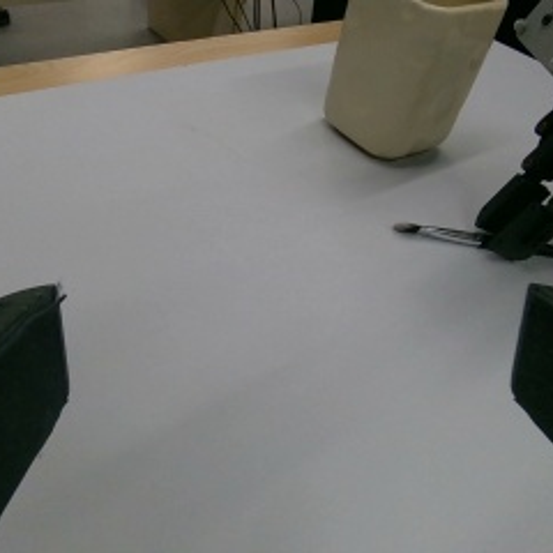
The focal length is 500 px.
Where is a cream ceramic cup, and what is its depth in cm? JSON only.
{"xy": [415, 42], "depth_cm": 30.5}
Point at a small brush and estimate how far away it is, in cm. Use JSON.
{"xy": [459, 236], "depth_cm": 31.2}
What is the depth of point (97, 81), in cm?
41.1
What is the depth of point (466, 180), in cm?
36.4
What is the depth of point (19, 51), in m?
1.757
